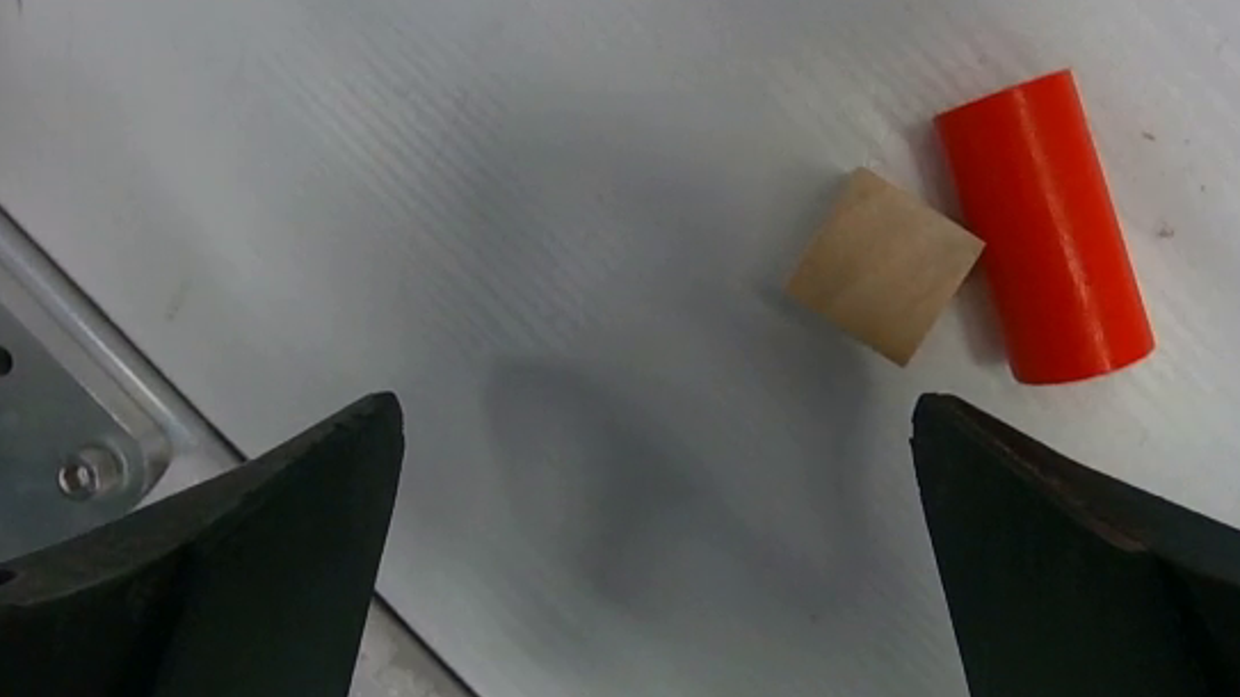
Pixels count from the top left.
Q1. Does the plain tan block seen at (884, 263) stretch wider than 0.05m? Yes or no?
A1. no

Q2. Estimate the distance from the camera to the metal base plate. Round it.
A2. Roughly 0.18m from the viewpoint.

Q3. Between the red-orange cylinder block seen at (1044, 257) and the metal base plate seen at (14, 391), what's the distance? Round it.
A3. About 0.19m.

